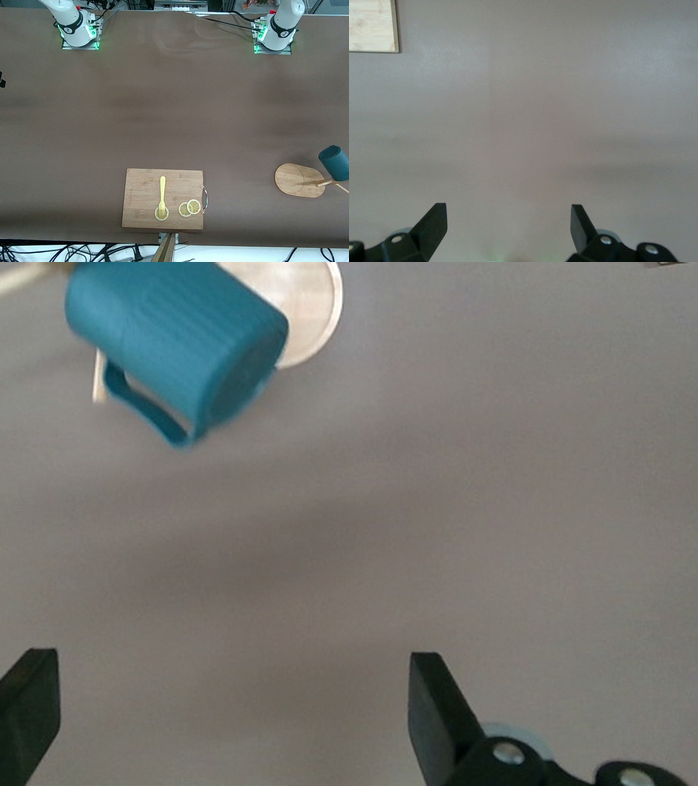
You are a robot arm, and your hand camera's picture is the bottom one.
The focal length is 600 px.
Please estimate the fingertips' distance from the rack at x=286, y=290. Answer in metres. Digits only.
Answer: 0.435
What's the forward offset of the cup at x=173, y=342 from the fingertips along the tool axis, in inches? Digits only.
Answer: 5.2
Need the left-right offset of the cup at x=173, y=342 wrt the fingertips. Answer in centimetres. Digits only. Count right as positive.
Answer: -3.8
